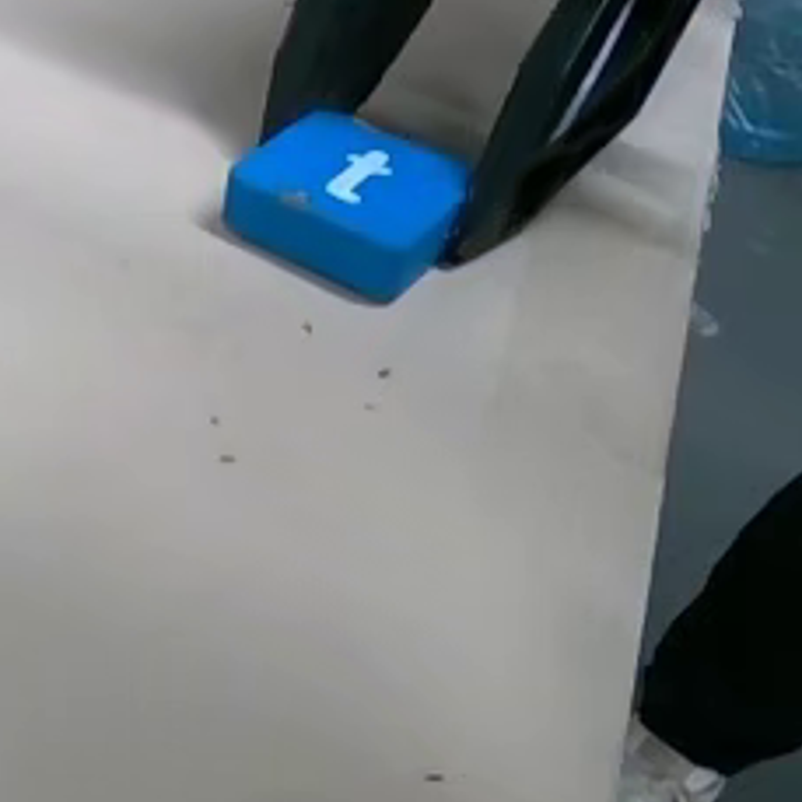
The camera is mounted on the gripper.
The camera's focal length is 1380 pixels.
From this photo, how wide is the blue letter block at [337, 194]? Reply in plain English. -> 1.3 inches or so.
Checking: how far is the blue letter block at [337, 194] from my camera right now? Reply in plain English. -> About 8.2 inches from the camera.
